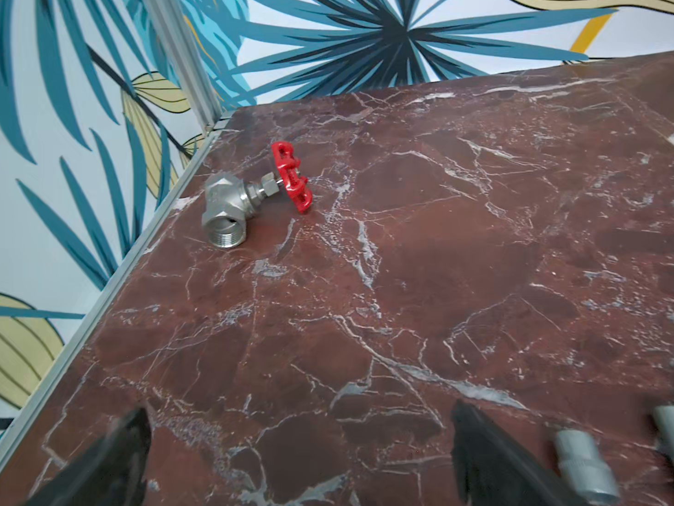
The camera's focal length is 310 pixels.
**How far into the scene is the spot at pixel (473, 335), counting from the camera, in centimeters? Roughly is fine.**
It's 20 cm away.

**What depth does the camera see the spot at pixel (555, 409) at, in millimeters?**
The depth is 177 mm.

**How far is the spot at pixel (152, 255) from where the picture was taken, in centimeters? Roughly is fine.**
It's roughly 29 cm from the lens.

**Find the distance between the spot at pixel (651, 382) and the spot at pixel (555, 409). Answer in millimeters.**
I get 50 mm.

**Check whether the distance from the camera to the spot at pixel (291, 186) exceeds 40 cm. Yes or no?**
No

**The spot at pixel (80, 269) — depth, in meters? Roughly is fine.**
0.31 m.

